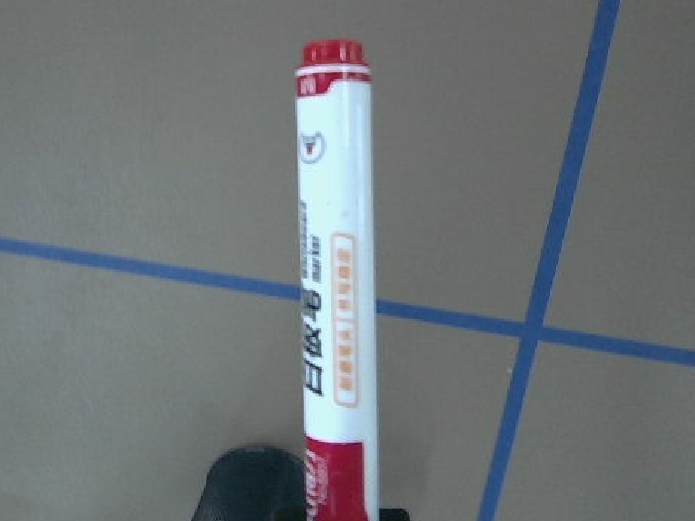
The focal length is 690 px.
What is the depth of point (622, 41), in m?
0.344
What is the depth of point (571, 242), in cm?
39.9
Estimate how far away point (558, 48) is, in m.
0.351
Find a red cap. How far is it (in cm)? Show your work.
Position in the image: (328, 50)
Edge pixels: (304, 52), (363, 52)
Apparent span = 363 - 304 = 59 px
True span ≈ 1.0 cm
Distance = focal length · true span / apparent span = 690 · 1.0 / 59 = 11.7 cm
